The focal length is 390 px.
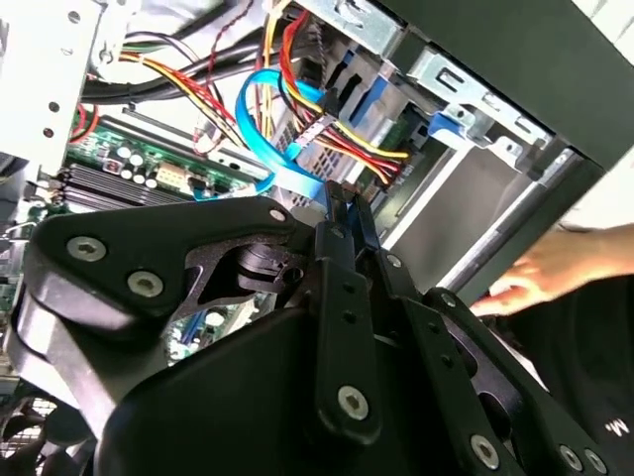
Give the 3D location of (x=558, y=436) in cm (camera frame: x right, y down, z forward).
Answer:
(5.2, 4.3, 8.3)

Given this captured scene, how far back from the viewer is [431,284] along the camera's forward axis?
24.6cm

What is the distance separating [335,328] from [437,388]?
0.89 inches

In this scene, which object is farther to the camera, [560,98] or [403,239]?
[403,239]

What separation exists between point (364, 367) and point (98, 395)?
46 millimetres

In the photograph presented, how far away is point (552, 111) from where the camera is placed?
6.49 inches

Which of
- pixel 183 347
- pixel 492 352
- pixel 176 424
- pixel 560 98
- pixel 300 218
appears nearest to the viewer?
pixel 176 424

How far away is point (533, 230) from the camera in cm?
20.7

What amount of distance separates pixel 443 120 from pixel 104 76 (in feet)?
0.62

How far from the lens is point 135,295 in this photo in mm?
67

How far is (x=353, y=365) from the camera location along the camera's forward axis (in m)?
0.07

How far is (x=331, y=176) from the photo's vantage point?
21.5 centimetres

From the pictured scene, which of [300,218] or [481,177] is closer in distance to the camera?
[300,218]

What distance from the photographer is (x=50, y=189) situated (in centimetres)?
28.2

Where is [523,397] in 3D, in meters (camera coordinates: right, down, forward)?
(0.049, 0.038, 0.092)

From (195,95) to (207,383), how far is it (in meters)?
0.20

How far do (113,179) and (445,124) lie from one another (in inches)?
9.71

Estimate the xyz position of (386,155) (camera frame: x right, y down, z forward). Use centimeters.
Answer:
(3.2, -3.6, 17.7)

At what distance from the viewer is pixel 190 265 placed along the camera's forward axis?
0.09 metres

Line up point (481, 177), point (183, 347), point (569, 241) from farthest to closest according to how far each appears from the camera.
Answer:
point (569, 241) → point (183, 347) → point (481, 177)

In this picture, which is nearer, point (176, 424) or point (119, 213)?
point (176, 424)

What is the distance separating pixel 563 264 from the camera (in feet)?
1.53
